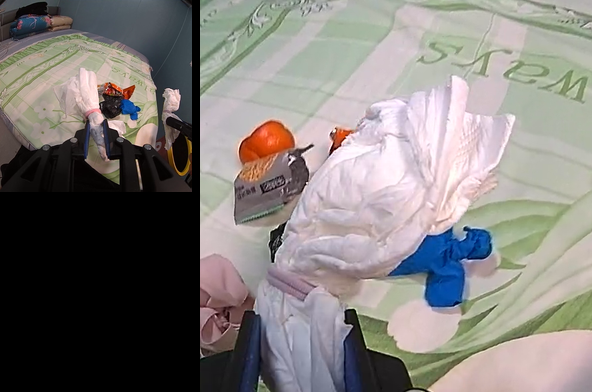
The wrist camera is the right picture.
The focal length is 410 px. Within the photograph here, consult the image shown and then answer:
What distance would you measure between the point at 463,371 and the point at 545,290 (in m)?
0.09

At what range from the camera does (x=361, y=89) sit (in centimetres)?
49.0

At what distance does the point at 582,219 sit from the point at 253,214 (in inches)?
11.43

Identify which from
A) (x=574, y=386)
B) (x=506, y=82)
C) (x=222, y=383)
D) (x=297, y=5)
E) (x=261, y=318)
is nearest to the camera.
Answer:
(x=222, y=383)

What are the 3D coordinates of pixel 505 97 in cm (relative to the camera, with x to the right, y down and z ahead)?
(12.5, -10.8, 43.8)

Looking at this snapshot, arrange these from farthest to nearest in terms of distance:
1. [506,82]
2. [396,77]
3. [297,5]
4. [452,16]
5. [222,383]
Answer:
[297,5]
[452,16]
[396,77]
[506,82]
[222,383]

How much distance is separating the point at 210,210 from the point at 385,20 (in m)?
0.40

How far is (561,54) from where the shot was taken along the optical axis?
1.567 feet

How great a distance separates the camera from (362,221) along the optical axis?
114mm

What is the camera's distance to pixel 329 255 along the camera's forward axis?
11.5 cm

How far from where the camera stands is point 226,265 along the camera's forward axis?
287 millimetres

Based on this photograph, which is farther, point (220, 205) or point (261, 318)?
point (220, 205)

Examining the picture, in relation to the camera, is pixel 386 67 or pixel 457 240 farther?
pixel 386 67

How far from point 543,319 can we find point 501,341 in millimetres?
36

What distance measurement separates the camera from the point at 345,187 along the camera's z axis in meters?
0.12

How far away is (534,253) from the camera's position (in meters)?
0.31

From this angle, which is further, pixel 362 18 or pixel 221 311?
pixel 362 18

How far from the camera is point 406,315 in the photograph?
28.5 centimetres

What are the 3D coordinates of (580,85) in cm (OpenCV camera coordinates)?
(22.2, -12.8, 43.6)

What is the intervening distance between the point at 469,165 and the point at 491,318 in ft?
0.63

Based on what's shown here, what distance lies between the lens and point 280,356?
10.3cm

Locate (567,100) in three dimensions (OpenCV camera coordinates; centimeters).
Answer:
(19.6, -10.5, 42.2)

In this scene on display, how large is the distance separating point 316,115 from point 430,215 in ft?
1.26
